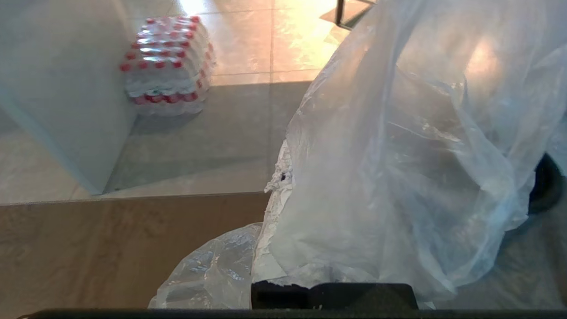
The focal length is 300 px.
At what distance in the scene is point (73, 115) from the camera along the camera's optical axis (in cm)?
83.0

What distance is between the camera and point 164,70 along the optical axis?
1.022 meters

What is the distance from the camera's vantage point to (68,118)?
0.810 m

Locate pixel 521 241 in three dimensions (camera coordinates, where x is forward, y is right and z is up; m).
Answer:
(0.801, 0.650, -0.223)

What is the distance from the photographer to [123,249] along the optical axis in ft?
2.718

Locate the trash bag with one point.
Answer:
[409, 142]

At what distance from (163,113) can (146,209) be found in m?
0.408

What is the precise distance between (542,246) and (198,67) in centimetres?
122.6

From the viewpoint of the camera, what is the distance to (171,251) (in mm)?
816

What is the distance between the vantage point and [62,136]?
791 millimetres

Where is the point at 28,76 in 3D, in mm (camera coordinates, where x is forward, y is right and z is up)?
(695, -587, 190)

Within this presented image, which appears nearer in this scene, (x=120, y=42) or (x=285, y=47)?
(x=120, y=42)

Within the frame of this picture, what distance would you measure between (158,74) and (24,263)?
66.6 cm

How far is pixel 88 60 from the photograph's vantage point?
0.894m

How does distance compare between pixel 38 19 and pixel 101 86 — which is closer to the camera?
pixel 38 19

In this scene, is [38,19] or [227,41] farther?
[227,41]

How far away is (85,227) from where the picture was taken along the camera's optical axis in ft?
2.875

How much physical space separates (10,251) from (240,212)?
639mm
